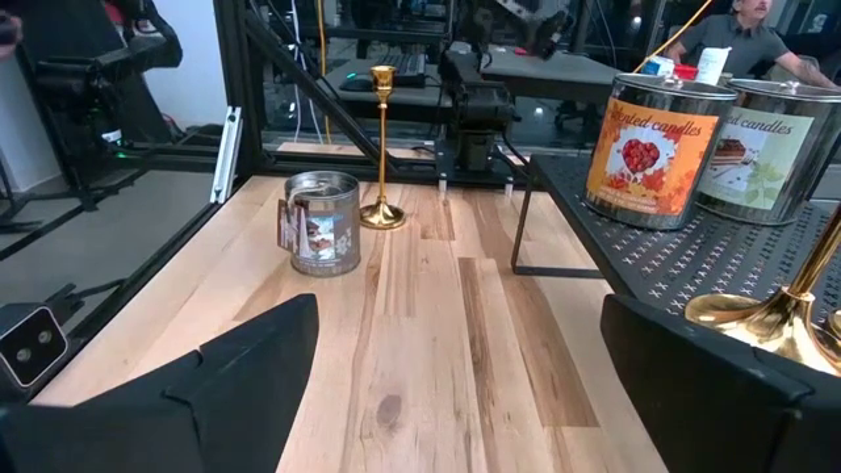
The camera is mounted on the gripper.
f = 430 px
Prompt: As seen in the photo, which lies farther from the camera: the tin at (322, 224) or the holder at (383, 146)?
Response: holder

